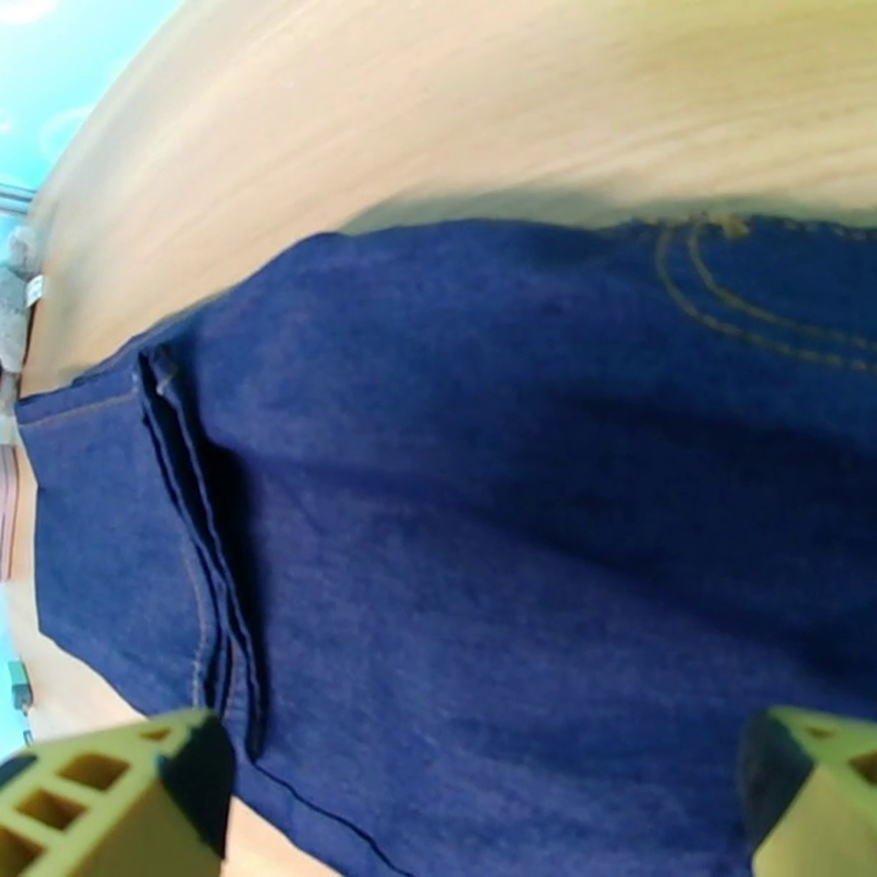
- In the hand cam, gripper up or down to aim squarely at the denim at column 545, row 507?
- up
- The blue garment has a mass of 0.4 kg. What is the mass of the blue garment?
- The blue garment has a mass of 0.4 kg.
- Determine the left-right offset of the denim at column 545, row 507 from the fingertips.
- right by 0.4 inches
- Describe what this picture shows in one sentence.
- A dark blue denim garment with a folded-over part lies on a pale wooden surface, with two yellow gripper fingers with dark tips at the lower edges of the view.
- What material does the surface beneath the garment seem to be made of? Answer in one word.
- Wood
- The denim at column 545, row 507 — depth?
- 5.2 inches
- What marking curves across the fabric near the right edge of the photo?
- Two lines of yellowish stitching
